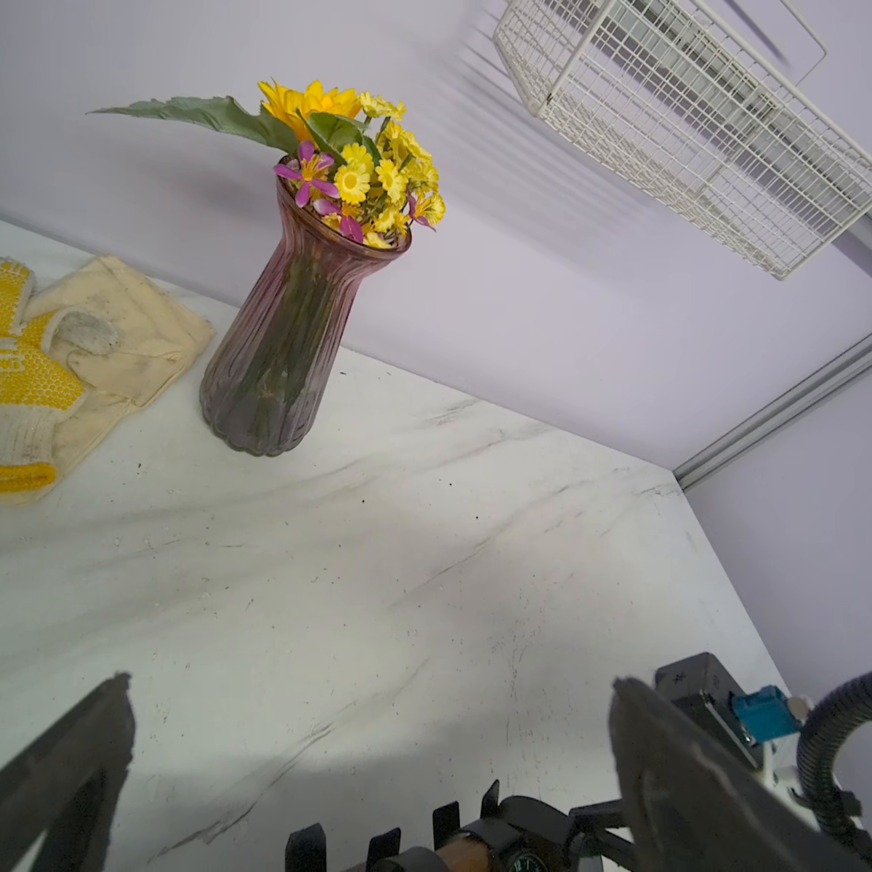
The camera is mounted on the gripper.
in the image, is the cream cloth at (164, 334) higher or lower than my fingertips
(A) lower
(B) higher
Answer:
B
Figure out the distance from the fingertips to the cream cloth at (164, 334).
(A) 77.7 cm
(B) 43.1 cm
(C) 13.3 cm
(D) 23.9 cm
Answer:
B
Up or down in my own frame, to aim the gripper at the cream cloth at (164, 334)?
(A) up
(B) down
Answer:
B
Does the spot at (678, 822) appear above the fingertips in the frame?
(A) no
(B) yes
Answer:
A
